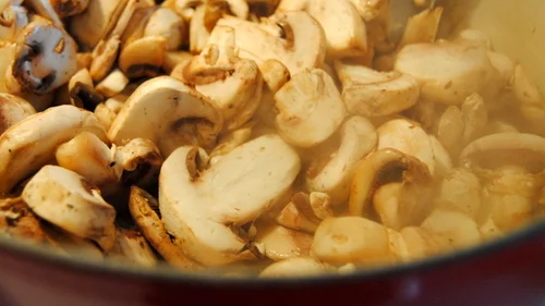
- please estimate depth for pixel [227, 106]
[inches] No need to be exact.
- 12 inches
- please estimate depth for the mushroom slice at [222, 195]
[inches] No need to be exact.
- 11 inches
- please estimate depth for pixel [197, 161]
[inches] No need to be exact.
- 12 inches
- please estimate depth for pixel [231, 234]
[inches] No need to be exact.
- 11 inches
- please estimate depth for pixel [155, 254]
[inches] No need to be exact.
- 11 inches
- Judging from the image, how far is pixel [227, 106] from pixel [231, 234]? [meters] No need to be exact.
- 0.05 meters
